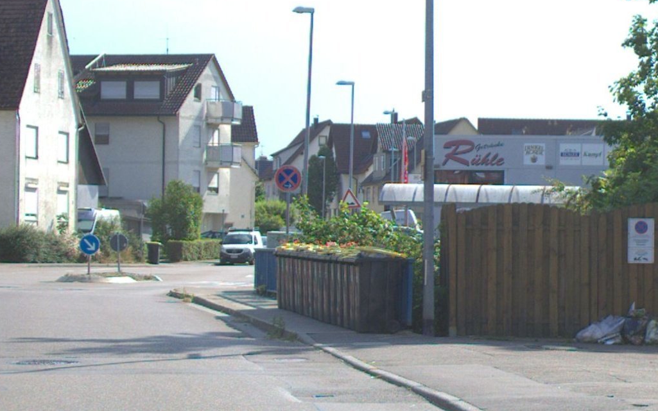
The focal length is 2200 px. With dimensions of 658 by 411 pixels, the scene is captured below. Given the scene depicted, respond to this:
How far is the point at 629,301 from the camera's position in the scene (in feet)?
96.9

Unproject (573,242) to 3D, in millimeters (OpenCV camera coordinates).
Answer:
(3293, 498, 29551)

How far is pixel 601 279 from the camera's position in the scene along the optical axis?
97.0 ft

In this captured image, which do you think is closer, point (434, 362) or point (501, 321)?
point (434, 362)

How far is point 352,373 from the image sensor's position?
2332 cm

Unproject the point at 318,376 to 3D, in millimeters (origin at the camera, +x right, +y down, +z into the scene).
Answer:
(-107, 1783, 22999)

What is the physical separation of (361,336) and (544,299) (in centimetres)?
265

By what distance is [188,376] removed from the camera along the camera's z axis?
22.7 metres

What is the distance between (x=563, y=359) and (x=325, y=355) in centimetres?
309

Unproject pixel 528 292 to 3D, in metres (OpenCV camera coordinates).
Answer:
(2.69, 1.16, 29.54)

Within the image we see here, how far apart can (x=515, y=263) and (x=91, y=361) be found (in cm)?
706

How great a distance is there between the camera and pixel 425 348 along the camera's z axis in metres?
26.6

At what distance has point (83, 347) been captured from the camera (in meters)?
26.9

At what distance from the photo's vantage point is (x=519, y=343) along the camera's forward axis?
2739cm

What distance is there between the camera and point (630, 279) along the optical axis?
29547 millimetres

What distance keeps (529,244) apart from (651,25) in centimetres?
1514

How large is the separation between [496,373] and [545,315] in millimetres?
7351

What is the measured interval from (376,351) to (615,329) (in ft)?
15.1

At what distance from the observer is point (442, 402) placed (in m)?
19.3

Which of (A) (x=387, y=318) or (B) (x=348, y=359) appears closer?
(B) (x=348, y=359)
